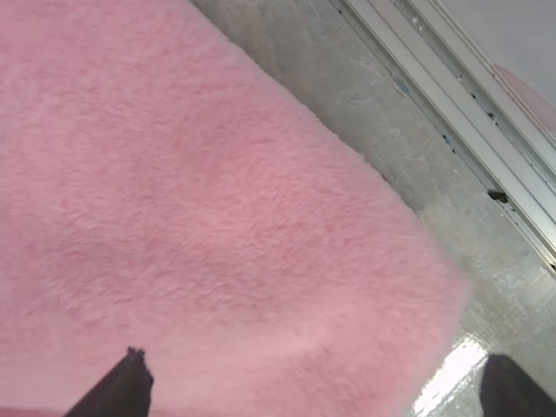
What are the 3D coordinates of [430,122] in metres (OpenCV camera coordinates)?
(0.087, -0.046, 0.220)

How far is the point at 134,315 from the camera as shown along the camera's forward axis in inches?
6.03

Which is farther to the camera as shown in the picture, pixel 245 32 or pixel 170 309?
pixel 245 32

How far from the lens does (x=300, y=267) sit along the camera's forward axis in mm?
151

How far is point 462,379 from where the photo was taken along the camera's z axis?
8.92 inches

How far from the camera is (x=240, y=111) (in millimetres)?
156

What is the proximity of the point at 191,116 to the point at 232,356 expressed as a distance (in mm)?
83

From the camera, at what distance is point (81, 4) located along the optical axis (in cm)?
15.3

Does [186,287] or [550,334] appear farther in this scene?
[550,334]

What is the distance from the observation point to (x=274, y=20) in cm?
21.8

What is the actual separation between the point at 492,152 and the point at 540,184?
0.03 meters

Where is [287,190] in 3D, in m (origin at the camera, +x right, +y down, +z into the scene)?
(0.004, -0.007, 0.151)

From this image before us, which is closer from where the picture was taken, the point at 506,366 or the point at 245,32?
the point at 506,366

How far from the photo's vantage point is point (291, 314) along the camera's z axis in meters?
0.15

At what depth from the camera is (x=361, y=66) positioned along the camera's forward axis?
21.7 cm

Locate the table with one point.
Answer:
[451, 369]

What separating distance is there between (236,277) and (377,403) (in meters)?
0.07

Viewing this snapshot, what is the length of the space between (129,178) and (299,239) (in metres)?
0.07
